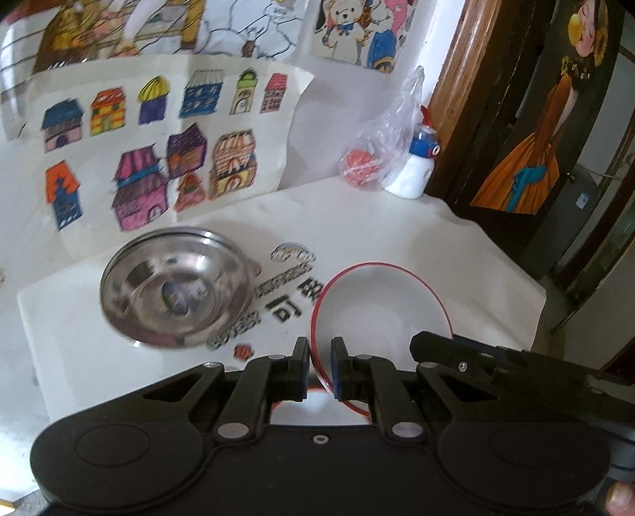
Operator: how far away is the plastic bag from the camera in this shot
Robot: About 52.4 cm
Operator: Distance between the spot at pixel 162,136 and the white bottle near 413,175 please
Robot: About 47.3 cm
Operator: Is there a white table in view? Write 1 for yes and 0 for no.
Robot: 1
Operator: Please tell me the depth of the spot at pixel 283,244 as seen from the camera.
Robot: About 41.5 cm
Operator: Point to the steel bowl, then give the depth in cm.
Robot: 177,288, 30.2 cm
